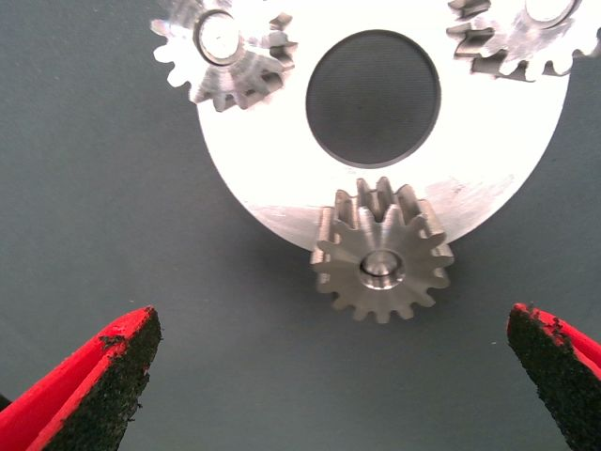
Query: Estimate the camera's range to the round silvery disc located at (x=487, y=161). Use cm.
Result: 14.1 cm
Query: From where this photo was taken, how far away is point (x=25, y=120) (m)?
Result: 0.159 m
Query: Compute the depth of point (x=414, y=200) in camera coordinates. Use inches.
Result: 5.5 in
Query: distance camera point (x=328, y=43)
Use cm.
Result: 12.7 cm
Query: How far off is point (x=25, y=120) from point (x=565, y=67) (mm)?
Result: 206 mm
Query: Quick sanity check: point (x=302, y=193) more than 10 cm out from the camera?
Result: yes
